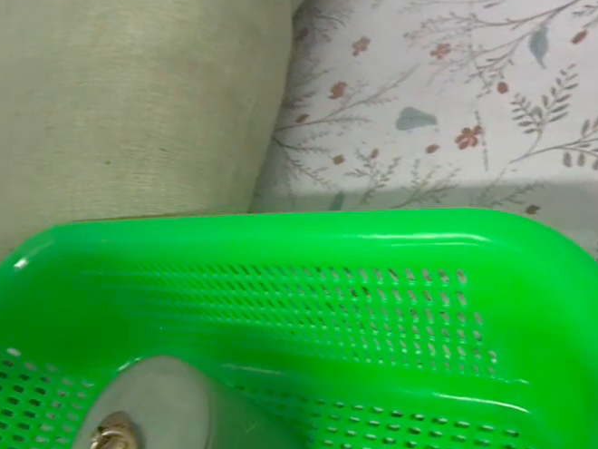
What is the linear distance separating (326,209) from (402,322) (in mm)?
156

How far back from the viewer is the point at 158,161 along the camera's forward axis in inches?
14.52

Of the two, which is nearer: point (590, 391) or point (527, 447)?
point (590, 391)

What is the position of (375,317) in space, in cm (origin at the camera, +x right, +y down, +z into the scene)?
(3.6, 4.0, 27.0)

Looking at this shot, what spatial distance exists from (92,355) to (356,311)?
22.2cm

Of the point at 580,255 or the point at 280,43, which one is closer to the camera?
the point at 580,255

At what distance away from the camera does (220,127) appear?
1.282 ft

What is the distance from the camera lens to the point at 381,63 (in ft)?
1.50

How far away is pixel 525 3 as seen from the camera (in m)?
0.41

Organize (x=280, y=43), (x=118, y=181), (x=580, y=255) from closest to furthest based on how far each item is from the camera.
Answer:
(x=580, y=255)
(x=118, y=181)
(x=280, y=43)

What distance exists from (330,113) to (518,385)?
10.09 inches

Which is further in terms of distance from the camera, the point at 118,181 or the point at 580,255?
the point at 118,181

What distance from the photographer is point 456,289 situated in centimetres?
23.0

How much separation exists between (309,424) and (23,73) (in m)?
0.29

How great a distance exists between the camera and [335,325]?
0.29 m

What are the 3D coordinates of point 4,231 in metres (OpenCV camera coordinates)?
(-0.192, 0.007, 0.424)

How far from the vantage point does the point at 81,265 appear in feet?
1.21

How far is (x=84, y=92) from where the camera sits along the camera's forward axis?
1.318 ft

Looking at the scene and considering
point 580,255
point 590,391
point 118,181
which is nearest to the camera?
point 590,391

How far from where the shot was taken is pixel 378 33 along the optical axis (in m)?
0.48

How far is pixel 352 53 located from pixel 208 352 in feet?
0.79

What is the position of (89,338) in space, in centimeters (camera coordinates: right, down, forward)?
(-13.7, 7.3, 41.3)

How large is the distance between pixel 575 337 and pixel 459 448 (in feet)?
0.37
